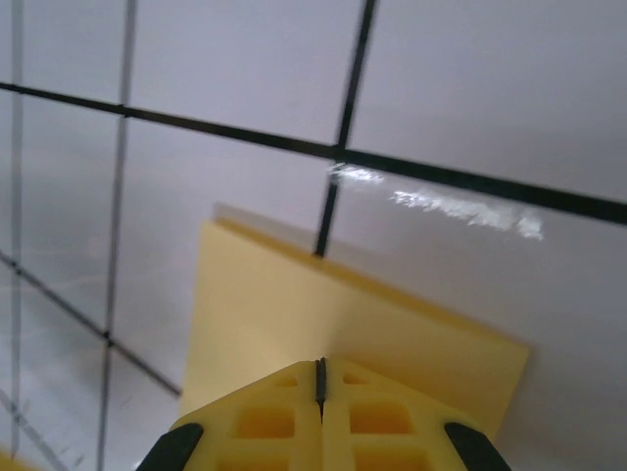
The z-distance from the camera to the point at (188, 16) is 12.6 centimetres.
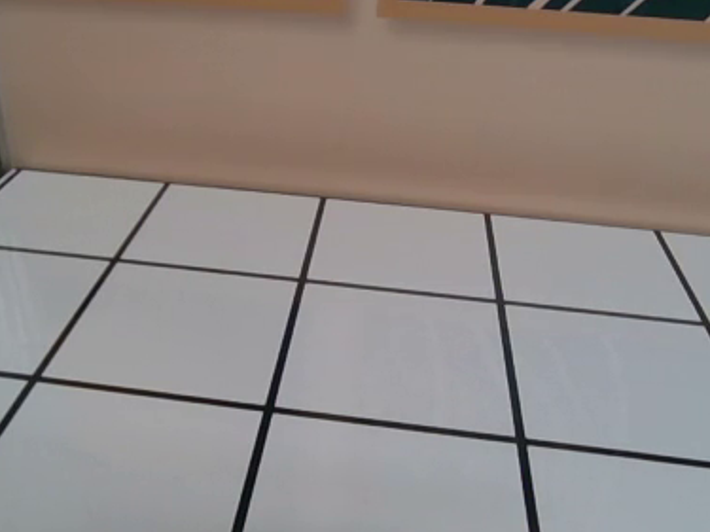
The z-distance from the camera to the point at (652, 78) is 45.8 centimetres.
